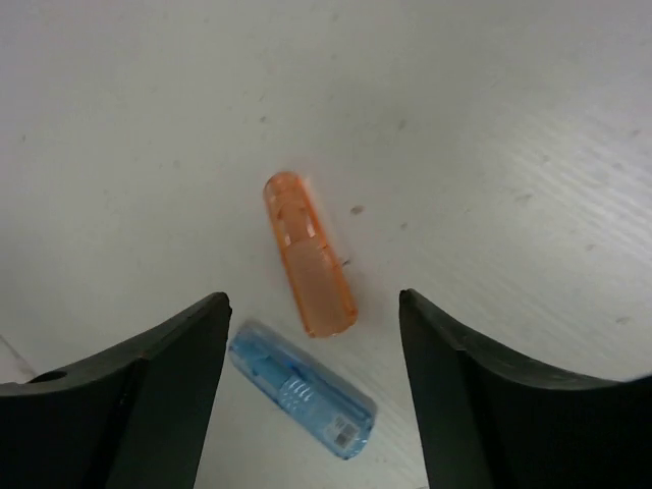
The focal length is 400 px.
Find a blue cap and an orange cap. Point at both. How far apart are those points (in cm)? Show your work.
Blue cap: at (303, 389), depth ≈ 20.3 cm
Orange cap: at (308, 256), depth ≈ 19.6 cm
Difference in the image plane ≈ 6.8 cm
Depth difference = 20.3 - 19.6 = 0.7 cm
Straight-line distance = sqrt(difference in the image plane^2 + depth difference^2) = sqrt(6.8^2 + 0.7^2) = 6.8 cm
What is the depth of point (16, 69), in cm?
25.3
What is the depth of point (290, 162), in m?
0.209
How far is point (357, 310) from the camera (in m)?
0.199
